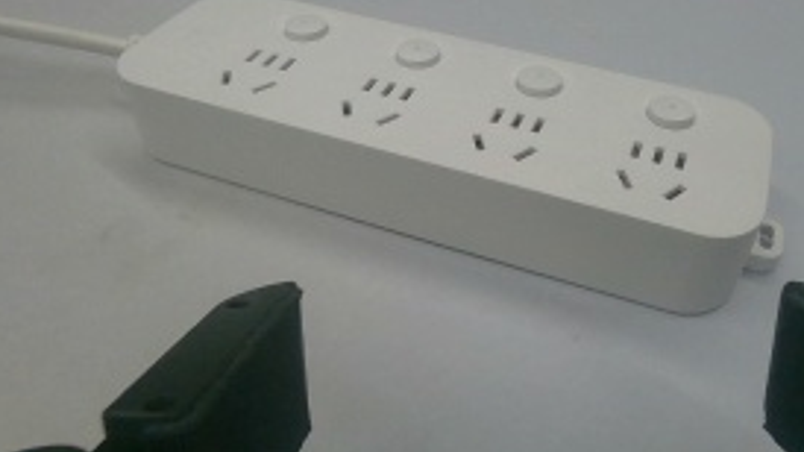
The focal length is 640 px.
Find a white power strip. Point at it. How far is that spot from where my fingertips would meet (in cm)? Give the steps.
Where the fingertips would meet: at (515, 327), depth ≈ 11.2 cm
White power strip: at (582, 171), depth ≈ 17.2 cm
Forward = object depth - fingertip depth = 17.2 - 11.2 = 6.0 cm
Right of the fingertips ≈ 2.3 cm
Down from the fingertips ≈ -3.8 cm
Straight-line distance = sqrt(forward^2 + right^2 + down^2) = sqrt(6.0^2 + 2.3^2 + (-3.8)^2) = 7.5 cm
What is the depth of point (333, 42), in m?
0.21
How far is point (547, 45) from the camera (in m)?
0.28
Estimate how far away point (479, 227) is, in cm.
18.2
